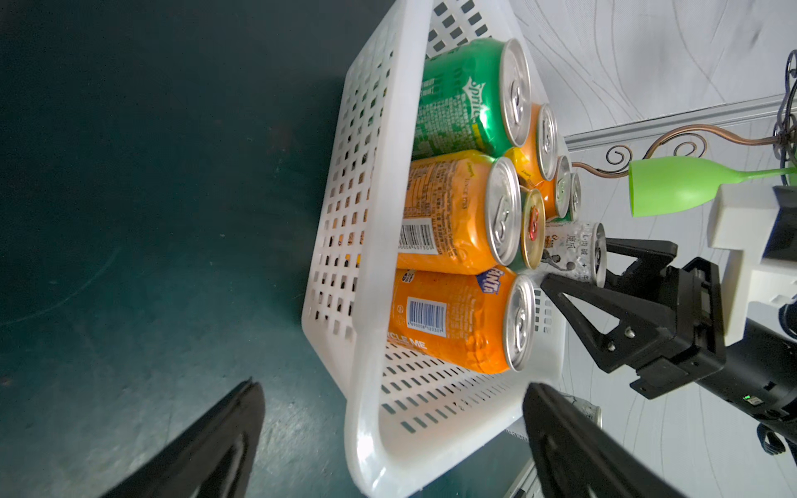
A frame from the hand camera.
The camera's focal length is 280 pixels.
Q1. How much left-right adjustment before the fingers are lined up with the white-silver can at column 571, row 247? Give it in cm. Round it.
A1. Right 15cm

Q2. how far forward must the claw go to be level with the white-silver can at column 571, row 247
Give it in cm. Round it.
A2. 14cm

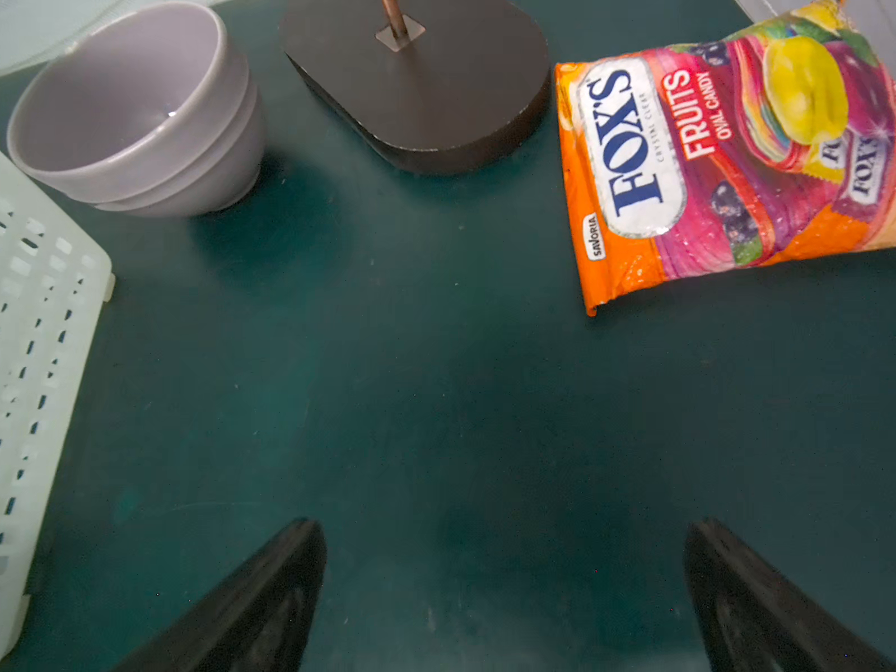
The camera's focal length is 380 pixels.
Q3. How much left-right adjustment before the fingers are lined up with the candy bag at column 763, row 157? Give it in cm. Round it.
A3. Right 11cm

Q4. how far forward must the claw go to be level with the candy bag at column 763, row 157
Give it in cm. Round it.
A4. 12cm

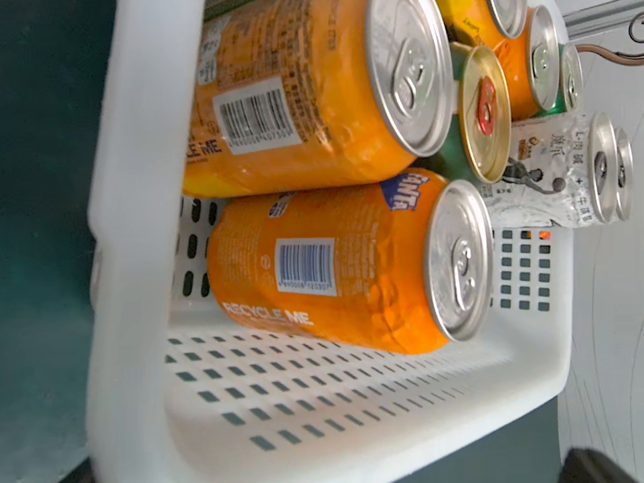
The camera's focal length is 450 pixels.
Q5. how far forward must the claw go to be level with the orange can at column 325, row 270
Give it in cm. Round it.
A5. 7cm

